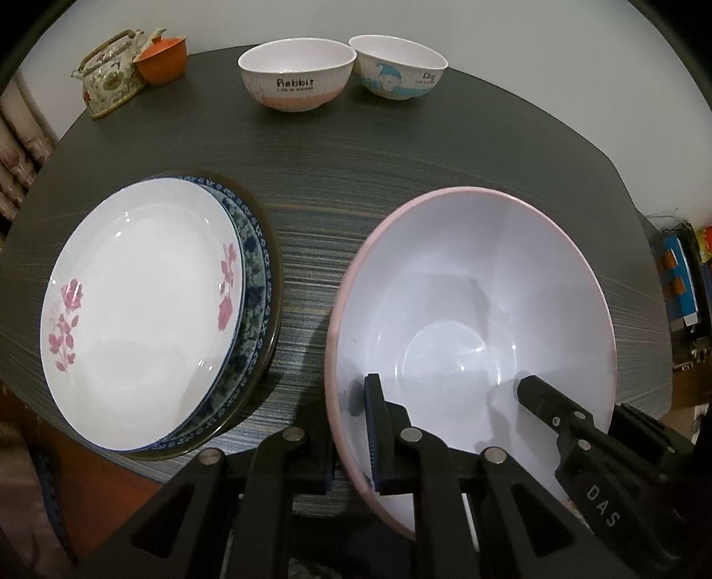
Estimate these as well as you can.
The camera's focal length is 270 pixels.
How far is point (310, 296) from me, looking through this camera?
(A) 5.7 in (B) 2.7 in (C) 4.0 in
A

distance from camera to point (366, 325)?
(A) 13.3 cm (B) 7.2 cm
A

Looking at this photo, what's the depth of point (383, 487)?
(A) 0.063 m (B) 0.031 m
A

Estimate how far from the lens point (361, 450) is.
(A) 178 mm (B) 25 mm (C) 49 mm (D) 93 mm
D

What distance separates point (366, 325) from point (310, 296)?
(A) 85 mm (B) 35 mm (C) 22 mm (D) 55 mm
B

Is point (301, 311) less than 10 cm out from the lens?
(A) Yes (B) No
B

